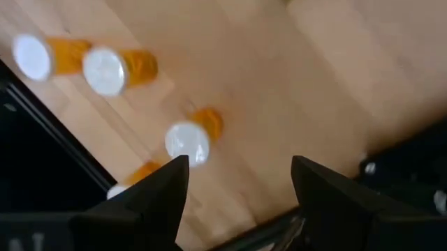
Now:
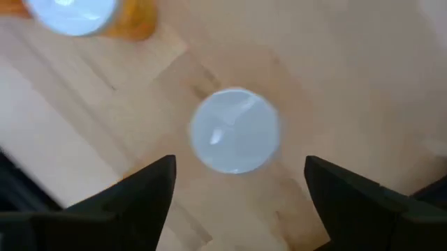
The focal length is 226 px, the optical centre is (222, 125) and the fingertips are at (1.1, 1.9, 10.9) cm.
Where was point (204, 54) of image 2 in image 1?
[185, 89]
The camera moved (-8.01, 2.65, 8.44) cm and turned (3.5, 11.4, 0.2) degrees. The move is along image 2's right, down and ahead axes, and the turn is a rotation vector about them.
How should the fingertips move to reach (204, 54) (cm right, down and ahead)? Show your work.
Match in image 1: (185, 89)
Lens distortion: small
With the camera's turn undone = (185, 89) rotated by (-3.5, -11.4, -0.2) degrees = (137, 102)
Shift in x = 137 - 204 = -67 px
Pixels from centre = 137 - 222 = -85 px
Depth = (focal length * move right - pixels from centre * move ahead) / shift = (226 * (-8.01) - (-85) * 8.44) / (-67) = (-1810.26 - (-717.4)) / (-67) = -1092.86 / (-67) = 16.3 cm
Right of the camera = (x - centre x) * depth / focal length = (204 - 222) * 16.3 / 226 = -1.3 cm
Down from the camera = (y - centre y) * depth / focal length = (54 - 125) * 16.3 / 226 = -5.1 cm
From the fingertips = (right, down, depth) - fingertips = (-1.3, -5.1, 16.3) - (1.1, 1.9, 10.9) = (-2.4, -7.0, 5.4) cm
If I closed now, would that point be between the fingertips? no
